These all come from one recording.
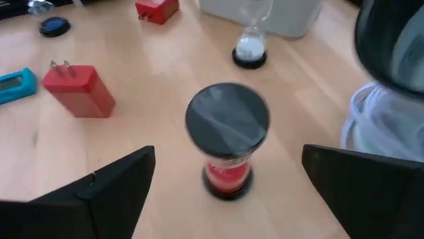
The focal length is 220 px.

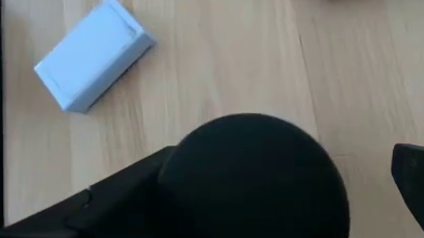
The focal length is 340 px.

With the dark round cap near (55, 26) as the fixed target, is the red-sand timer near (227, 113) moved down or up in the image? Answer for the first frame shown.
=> up
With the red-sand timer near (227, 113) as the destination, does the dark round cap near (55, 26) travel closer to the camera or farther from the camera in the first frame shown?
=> closer
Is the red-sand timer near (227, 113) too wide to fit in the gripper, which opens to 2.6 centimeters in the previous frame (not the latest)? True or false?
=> true
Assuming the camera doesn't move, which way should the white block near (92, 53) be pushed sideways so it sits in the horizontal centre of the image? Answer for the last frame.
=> right
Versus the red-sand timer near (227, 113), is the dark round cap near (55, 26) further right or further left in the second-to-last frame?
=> left
